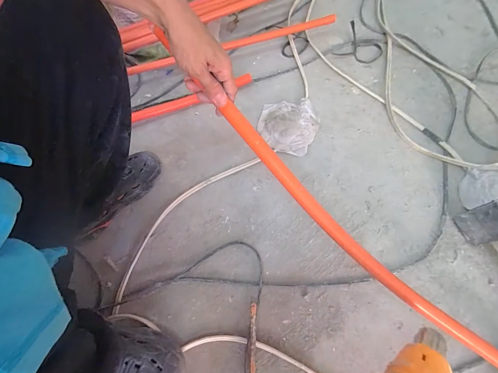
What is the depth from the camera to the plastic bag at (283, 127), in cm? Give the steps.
Edge pixels: (256, 127), (318, 127)
Physical span across the view ≈ 16.2 cm
Span in the image = 318 − 256 = 62 px
Focal length ≈ 240 px
Depth = focal length × physical span / span in the image = 240 × 16.2 / 62 = 62.7 cm
